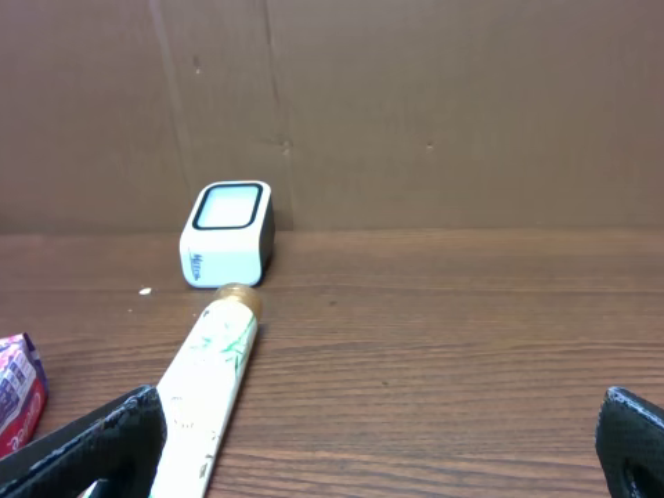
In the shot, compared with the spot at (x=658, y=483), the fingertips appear higher.
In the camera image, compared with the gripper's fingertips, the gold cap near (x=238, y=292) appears higher.
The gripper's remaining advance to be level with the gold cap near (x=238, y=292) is 29.4 centimetres.
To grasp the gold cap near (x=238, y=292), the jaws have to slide left.
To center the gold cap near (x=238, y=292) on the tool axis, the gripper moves 13.3 centimetres to the left and 14.4 centimetres down.
